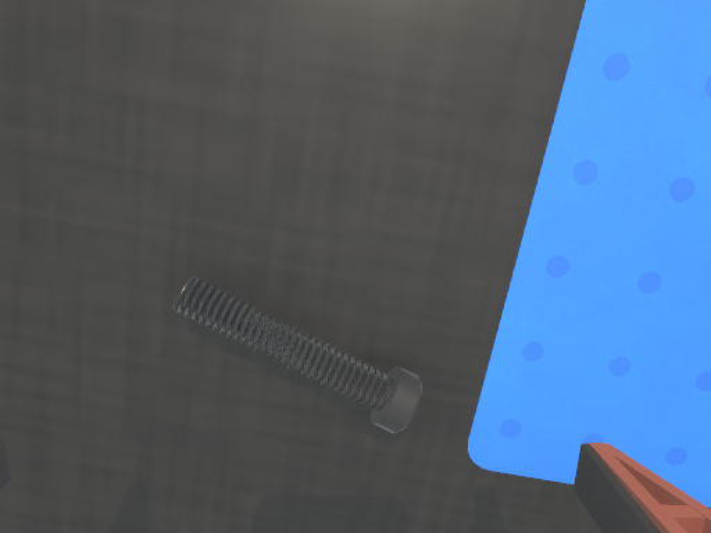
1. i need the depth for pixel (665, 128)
The range from the camera to pixel (665, 128) is 0.122 meters.
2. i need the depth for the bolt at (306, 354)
Along the camera's viewing axis, the bolt at (306, 354) is 0.128 meters out.
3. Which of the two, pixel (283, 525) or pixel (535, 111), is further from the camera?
As for pixel (283, 525) and pixel (535, 111), the farther away is pixel (283, 525).
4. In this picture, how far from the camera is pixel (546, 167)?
Pixel (546, 167) is at a depth of 0.126 meters.
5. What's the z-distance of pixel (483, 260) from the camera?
The scene depth at pixel (483, 260) is 0.133 meters.
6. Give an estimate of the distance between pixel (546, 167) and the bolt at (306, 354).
Measured in 3D, the distance from pixel (546, 167) to the bolt at (306, 354) is 0.087 meters.
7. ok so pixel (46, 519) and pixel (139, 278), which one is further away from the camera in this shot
Given pixel (46, 519) and pixel (139, 278), the farther one from the lens is pixel (46, 519).
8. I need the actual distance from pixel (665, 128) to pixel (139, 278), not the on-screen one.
The distance separating pixel (665, 128) and pixel (139, 278) is roughly 0.160 meters.
